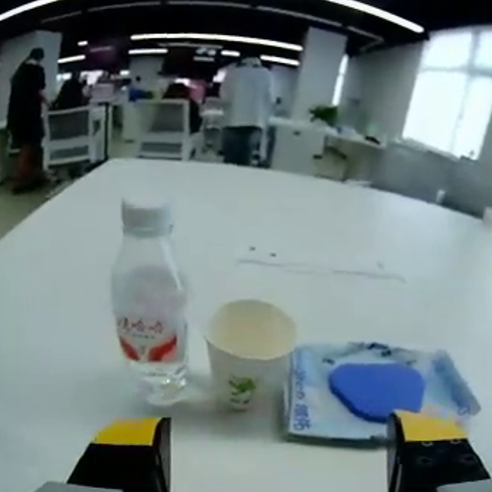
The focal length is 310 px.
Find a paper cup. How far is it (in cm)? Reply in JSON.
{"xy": [252, 334], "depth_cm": 24.5}
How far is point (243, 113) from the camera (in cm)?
233.5
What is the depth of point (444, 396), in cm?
28.7
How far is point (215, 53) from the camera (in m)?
2.517
